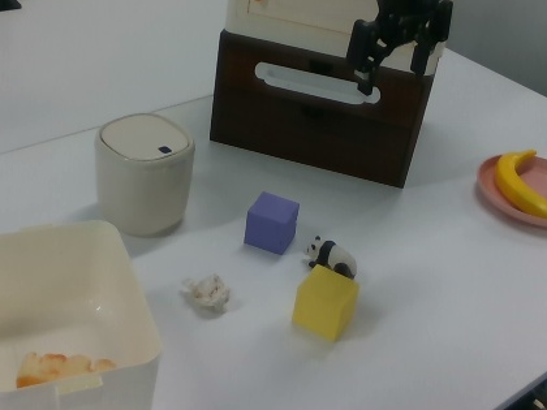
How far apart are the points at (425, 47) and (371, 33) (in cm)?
12.3
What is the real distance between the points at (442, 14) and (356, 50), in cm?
12.4
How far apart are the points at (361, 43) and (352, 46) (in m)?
0.017
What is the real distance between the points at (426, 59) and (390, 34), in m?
0.096
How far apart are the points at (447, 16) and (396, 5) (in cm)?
10.7
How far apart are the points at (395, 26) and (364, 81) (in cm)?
7.9
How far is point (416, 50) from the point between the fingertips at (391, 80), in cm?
5.3
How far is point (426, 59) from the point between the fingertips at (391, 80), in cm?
5.3
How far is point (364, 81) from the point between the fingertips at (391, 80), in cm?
5.9
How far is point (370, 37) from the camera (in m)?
0.955
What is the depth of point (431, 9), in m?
0.949
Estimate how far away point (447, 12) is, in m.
1.009
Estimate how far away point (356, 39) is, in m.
0.971
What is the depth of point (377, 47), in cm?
98.8
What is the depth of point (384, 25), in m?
0.964
